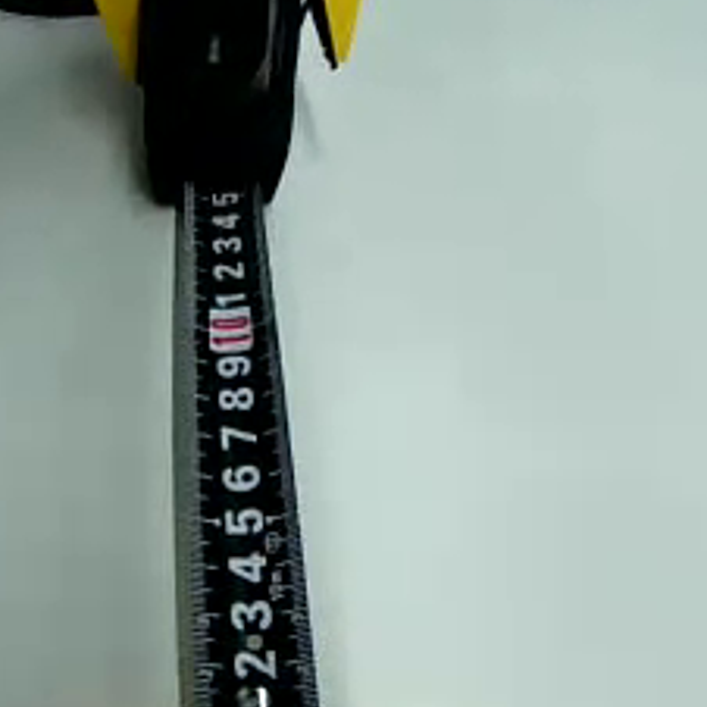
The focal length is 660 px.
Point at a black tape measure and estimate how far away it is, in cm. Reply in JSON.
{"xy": [251, 674], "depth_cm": 12.1}
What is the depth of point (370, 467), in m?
0.157
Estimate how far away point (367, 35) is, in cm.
26.4
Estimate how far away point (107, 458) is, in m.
0.156
